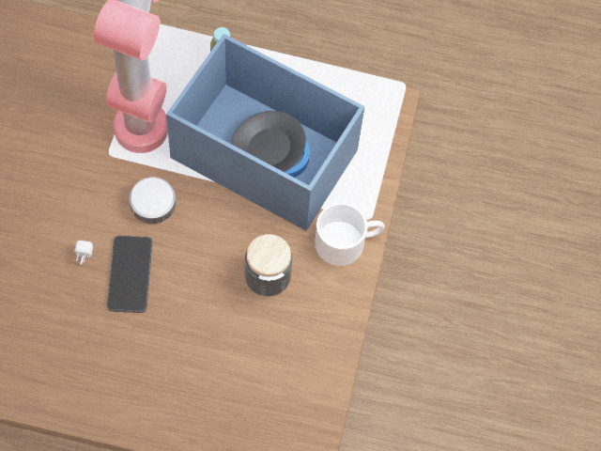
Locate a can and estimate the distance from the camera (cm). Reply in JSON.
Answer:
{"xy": [152, 200], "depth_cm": 256.9}

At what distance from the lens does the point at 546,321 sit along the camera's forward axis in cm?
319.1

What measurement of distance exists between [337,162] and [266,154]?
157mm

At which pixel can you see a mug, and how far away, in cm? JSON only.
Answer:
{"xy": [343, 233], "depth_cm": 259.1}

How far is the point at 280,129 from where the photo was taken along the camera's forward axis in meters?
2.64

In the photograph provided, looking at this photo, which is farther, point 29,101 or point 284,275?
point 29,101

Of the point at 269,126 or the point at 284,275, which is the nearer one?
the point at 284,275

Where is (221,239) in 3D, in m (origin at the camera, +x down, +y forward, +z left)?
(0.025, 2.580, 0.148)

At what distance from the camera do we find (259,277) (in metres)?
2.46

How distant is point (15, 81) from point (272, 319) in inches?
27.76

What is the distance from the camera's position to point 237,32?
3.49m

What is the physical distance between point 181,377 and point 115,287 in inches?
8.23

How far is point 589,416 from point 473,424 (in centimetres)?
26.2

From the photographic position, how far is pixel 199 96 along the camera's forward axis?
2599mm

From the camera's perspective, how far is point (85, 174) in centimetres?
262.6

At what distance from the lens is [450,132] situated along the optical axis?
3.39 m

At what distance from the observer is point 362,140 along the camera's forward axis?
2.68m

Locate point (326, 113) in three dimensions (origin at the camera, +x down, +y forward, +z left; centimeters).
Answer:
(-21.0, 259.9, -4.8)

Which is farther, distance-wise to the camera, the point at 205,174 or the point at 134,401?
the point at 205,174
